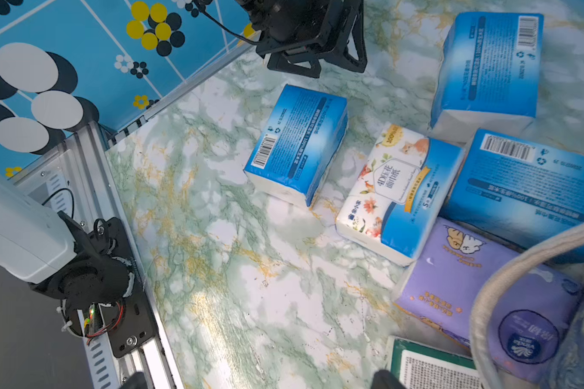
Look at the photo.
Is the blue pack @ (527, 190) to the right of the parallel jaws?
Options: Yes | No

Yes

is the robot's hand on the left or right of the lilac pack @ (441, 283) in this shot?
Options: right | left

left

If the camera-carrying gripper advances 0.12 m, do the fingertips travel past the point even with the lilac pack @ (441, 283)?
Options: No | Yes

No

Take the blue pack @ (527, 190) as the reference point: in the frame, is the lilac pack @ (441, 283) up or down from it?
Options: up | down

down

